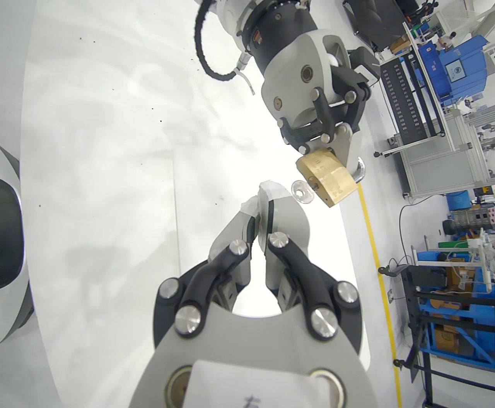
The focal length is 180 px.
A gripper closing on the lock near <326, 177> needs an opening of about 4.7 centimetres.
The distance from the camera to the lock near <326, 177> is 14.5 centimetres.
